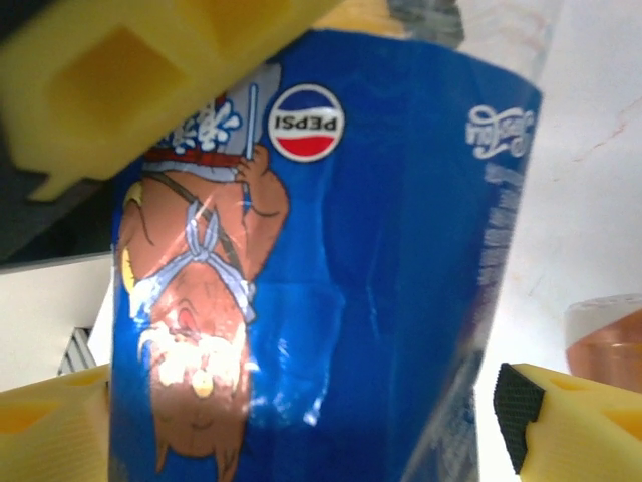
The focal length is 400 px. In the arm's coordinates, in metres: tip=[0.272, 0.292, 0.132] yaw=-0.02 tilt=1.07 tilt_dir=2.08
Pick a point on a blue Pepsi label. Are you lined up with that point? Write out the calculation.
Blue Pepsi label: at (331, 281)
Where the gripper would land, going straight down: (506, 394)
Gap right in the picture ~ 0.037 m (measured in the arm's xy plane; from this camera angle, the point appears left of the landing spot)
Gap up in the picture ~ 0.009 m
Picture right, in the arm's axes = (cos(yaw), sin(yaw)) = (cos(-0.02), sin(-0.02)) = (1.000, -0.020)
Picture up, in the arm's axes = (-sin(yaw), cos(yaw)) = (0.020, 1.000)
Move = gap right * picture right + gap up * picture up = 0.037 * (1.000, -0.020) + 0.009 * (0.020, 1.000) = (0.037, 0.008) m
New position = tip + move = (0.272, 0.292) + (0.037, 0.008) = (0.309, 0.300) m
Length of the move = sqrt(0.037**2 + 0.008**2) = 0.038 m
Lined up (within 0.02 m)? 0.038 >= 0.02, so no
